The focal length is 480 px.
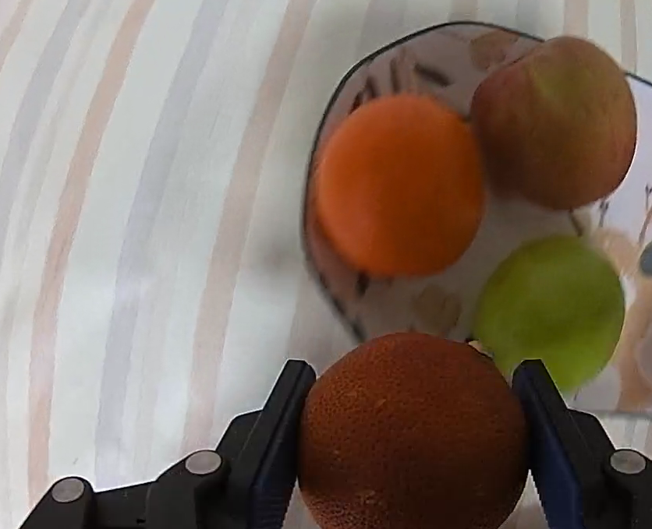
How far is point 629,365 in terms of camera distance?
7.42 inches

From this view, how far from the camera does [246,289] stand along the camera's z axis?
20.1 cm

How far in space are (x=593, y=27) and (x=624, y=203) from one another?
0.106m

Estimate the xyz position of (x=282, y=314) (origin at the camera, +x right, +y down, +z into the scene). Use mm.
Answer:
(-18, 21, 200)

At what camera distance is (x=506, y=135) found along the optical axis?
0.511ft

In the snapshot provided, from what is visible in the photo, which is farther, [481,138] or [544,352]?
[481,138]

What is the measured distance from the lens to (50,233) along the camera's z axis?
20.1cm

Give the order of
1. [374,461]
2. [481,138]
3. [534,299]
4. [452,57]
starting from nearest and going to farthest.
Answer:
[374,461]
[534,299]
[481,138]
[452,57]

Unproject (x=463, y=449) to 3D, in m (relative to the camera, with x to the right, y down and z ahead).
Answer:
(0.024, 0.035, 0.082)

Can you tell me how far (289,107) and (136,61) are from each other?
83mm

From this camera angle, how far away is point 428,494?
8.0cm

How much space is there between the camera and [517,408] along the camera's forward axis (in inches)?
3.58

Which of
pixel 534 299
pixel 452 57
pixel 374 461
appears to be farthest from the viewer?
pixel 452 57

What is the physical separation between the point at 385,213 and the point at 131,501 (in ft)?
0.343

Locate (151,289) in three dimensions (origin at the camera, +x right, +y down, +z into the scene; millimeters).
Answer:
(-77, 11, 200)

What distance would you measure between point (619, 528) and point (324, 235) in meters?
0.138

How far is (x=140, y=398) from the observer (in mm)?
197

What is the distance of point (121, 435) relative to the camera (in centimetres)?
19.5

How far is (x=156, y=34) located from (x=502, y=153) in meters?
0.173

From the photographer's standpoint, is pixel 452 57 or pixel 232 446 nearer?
pixel 232 446

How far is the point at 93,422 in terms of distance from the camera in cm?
19.5

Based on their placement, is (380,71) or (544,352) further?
(380,71)

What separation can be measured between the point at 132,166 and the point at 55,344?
0.090 meters
